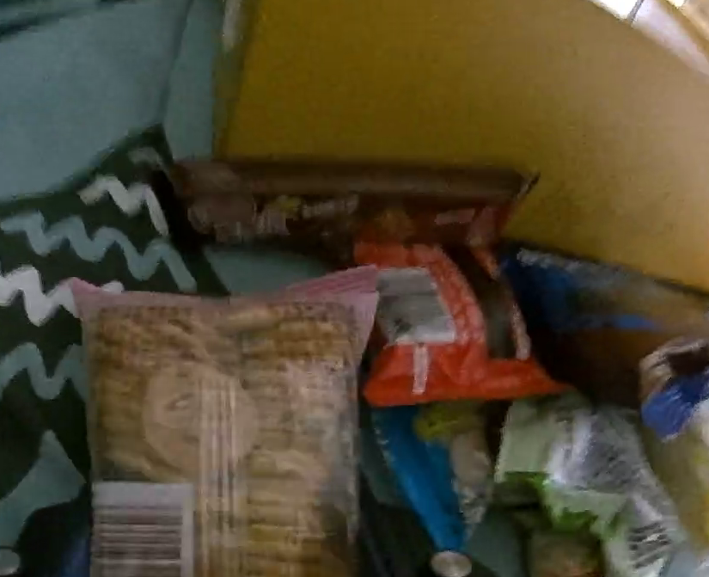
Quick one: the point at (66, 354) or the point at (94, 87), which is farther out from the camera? the point at (94, 87)
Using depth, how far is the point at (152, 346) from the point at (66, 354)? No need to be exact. 5 centimetres
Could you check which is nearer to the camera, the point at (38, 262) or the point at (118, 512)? the point at (118, 512)
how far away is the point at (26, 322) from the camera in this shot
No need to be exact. 13 centimetres
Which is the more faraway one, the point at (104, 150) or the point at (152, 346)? the point at (104, 150)
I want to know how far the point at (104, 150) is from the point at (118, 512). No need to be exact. 14 centimetres
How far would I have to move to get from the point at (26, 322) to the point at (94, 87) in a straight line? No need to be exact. 12 centimetres
